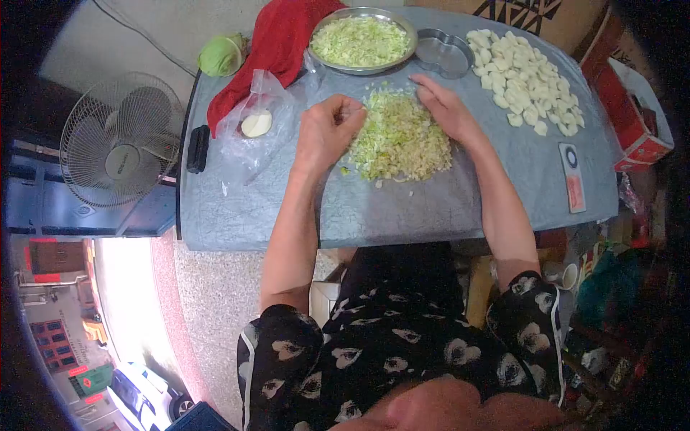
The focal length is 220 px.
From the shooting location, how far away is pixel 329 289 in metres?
0.660

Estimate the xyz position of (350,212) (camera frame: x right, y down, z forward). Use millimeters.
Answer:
(9, -3, 361)

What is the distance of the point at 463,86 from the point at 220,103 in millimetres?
491

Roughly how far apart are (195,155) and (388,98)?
1.367 feet

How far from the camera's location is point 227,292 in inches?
46.51

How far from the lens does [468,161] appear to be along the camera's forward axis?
0.339 metres

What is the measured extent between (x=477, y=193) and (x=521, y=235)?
109 millimetres

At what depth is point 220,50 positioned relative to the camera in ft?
1.031

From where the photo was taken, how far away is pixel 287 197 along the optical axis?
297mm

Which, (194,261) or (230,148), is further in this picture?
(194,261)

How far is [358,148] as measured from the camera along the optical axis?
0.352m

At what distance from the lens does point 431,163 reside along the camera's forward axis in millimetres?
334

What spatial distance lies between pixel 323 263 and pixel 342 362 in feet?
2.818

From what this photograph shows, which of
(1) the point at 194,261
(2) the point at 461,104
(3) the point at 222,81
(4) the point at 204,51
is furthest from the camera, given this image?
(1) the point at 194,261

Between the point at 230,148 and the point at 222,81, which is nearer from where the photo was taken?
the point at 230,148

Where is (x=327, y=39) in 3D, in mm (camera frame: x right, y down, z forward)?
(-33, -321, 310)

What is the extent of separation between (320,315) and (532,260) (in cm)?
60.0

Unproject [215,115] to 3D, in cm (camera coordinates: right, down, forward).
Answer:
(-26.1, -19.8, 35.6)

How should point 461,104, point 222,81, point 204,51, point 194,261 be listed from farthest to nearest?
1. point 194,261
2. point 222,81
3. point 204,51
4. point 461,104

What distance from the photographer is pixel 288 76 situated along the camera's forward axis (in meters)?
0.362

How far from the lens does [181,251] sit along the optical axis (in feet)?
4.000

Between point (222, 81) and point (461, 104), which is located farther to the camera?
point (222, 81)

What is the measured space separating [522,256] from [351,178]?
0.314 meters
